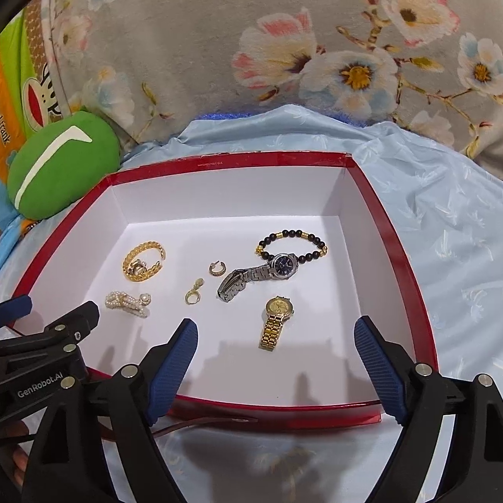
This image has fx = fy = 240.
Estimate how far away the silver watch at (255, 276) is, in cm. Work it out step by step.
Real size ≈ 8.4 cm
Edge pixels: (217, 291), (297, 260)
Apparent size = √((297 − 217)² + (291 − 260)²) = 86 px
Distance from the camera = focal length × real size / apparent size = 240 × 8.4 / 86 = 23.4 cm
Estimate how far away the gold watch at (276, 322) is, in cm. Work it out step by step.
Real size ≈ 4.7 cm
Edge pixels: (272, 349), (281, 296)
Apparent size = √((281 − 272)² + (349 − 296)²) = 54 px
Distance from the camera = focal length × real size / apparent size = 240 × 4.7 / 54 = 20.9 cm
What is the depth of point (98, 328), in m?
0.201
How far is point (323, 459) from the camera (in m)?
0.125
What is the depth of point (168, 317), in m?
0.214
